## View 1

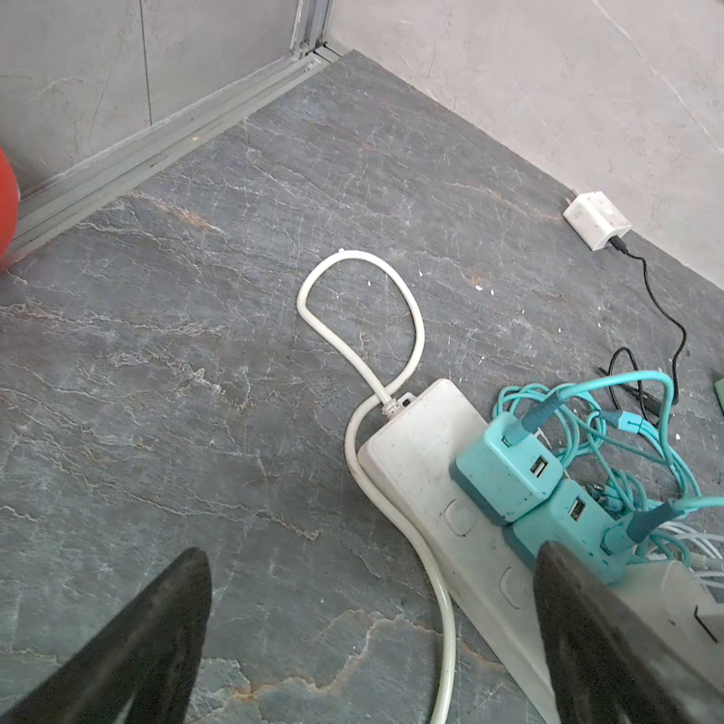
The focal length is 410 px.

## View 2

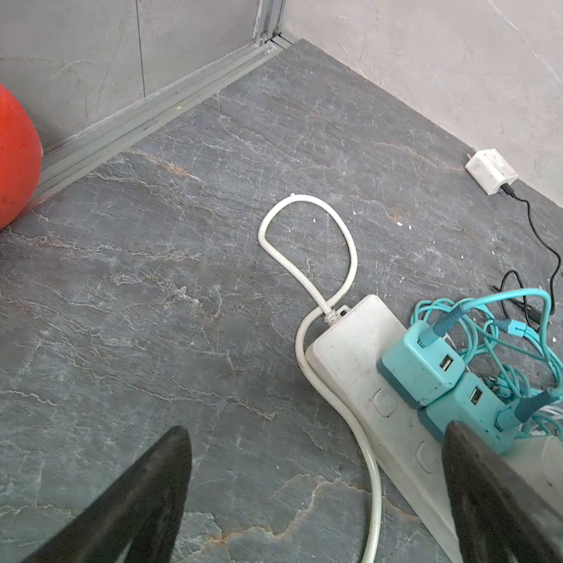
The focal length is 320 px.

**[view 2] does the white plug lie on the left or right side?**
Right.

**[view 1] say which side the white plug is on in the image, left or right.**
Right.

